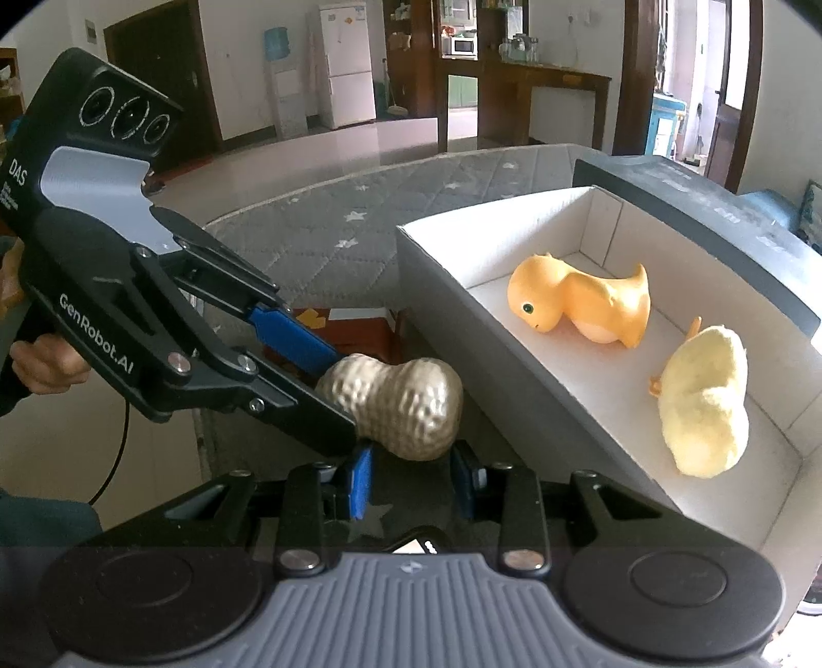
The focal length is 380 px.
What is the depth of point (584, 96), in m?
1.85
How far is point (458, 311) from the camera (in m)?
0.19
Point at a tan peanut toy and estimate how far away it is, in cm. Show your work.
Position in the image: (396, 401)
Endpoints: (386, 450), (390, 364)
Apparent size = √((390 − 386)² + (450 − 364)²) = 86 px
Actual size ≈ 3.3 cm
Depth = focal length × actual size ÷ apparent size = 380 × 3.3 ÷ 86 = 14.6 cm
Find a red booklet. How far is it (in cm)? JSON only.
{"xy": [355, 329], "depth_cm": 22.7}
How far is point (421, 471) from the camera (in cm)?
18.7
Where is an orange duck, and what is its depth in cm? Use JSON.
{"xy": [581, 303], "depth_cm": 21.3}
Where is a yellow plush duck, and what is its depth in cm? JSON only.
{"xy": [704, 401], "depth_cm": 14.2}
